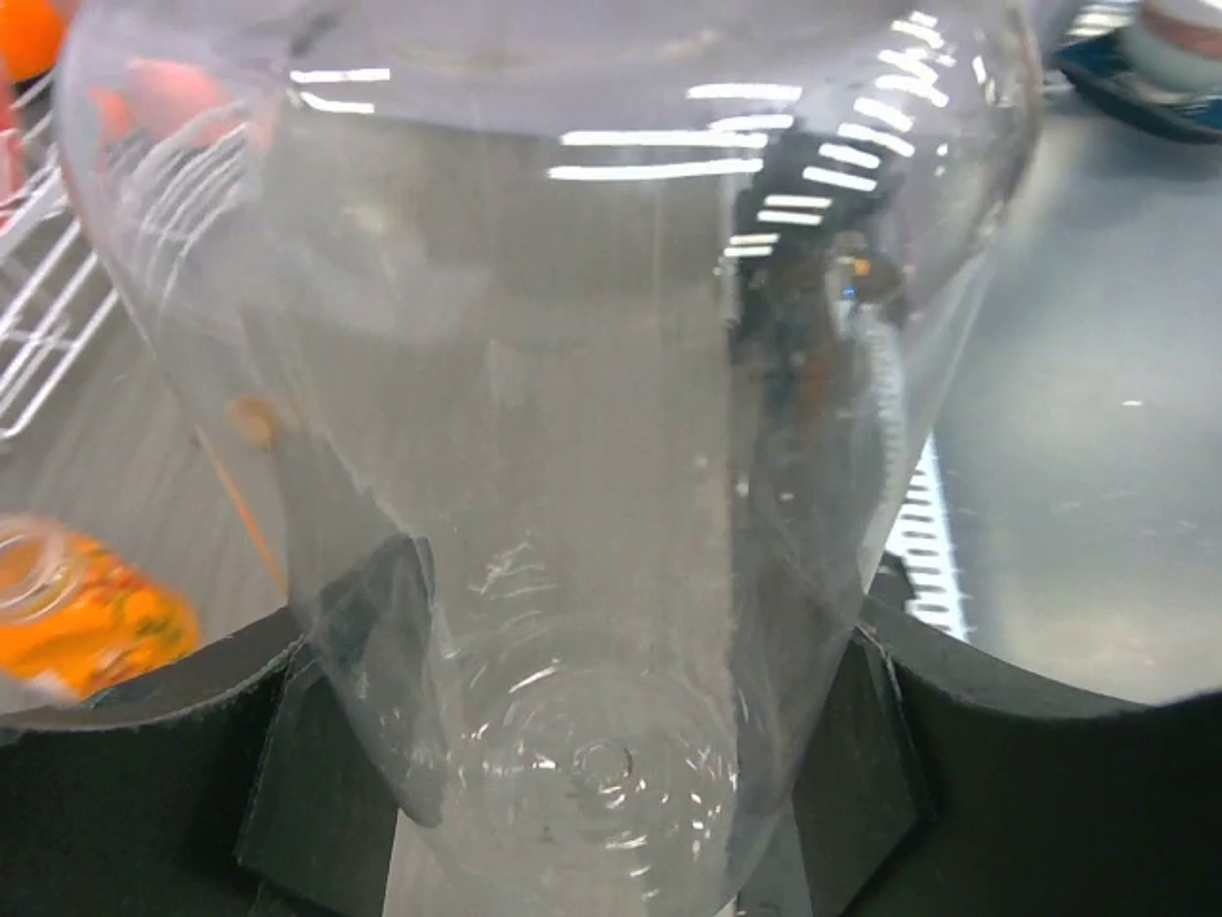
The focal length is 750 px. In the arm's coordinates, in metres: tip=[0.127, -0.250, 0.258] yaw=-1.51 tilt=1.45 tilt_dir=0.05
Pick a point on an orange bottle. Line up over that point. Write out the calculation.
Orange bottle: at (86, 625)
Spot straight below the gripper: (578, 777)
Error right in the image ≈ -0.198 m
Error up in the image ≈ 0.042 m
Image right, in the arm's axes = (cos(yaw), sin(yaw)) = (cos(-1.51), sin(-1.51)) = (0.061, -0.998)
Image up, in the arm's axes = (-sin(yaw), cos(yaw)) = (0.998, 0.061)
Move = error right · image right + error up · image up = -0.198 · (0.061, -0.998) + 0.042 · (0.998, 0.061) = (0.030, 0.200) m
New position = tip + move = (0.127, -0.250) + (0.030, 0.200) = (0.157, -0.050) m
Length of the move = √(0.030² + 0.200²) = 0.202 m
Lined up before the move (within 0.02 m)? 0.202 ≥ 0.02, so no
